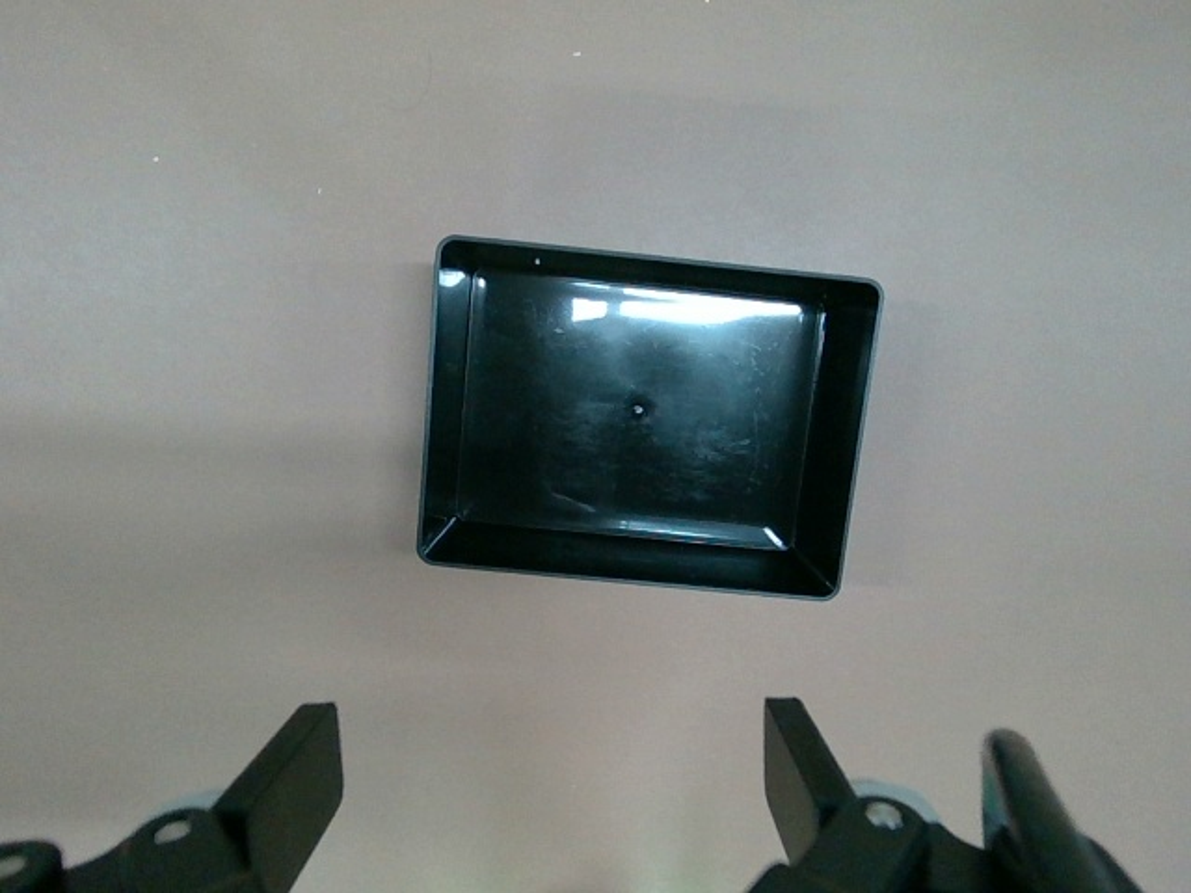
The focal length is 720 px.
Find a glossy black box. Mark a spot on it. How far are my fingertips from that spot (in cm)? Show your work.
Where the fingertips would meet: pixel (552, 711), depth ≈ 16.4 cm
Glossy black box: pixel (642, 419), depth ≈ 63.3 cm
Ahead = object depth - fingertip depth = 63.3 - 16.4 = 46.9 cm
Right of the fingertips ≈ 4.8 cm
Down from the fingertips ≈ -8.6 cm
Distance = √(ahead² + right² + down²) = √(46.9² + 4.8² + (-8.6)²) = 47.9 cm
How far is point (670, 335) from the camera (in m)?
0.622
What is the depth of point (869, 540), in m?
0.649
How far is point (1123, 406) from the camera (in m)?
0.628
